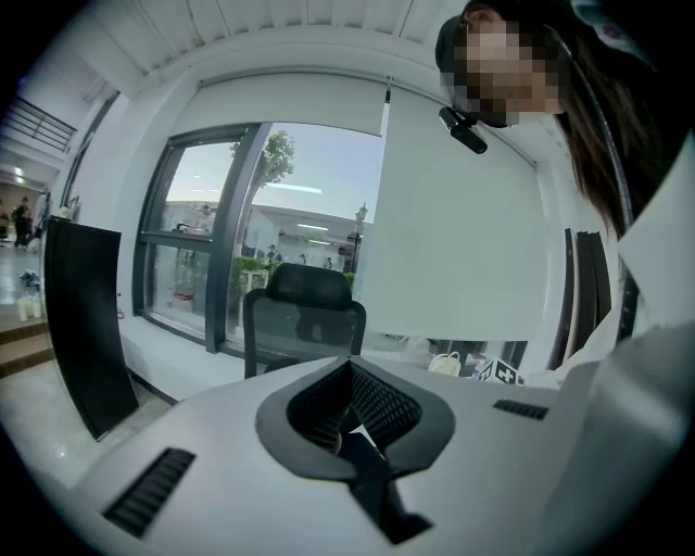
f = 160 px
From where this photo was taken, how far away is the spot at (440, 346)? A rough figure will do.
Answer:
~112 centimeters
Taking depth into account, what's the distance between the spot at (468, 249) and the spot at (416, 256)? A rough figure will do.
Answer:
~38 centimeters
How far back from the lens is the spot at (339, 276)? A rough figure will do.
Answer:
~72 centimeters
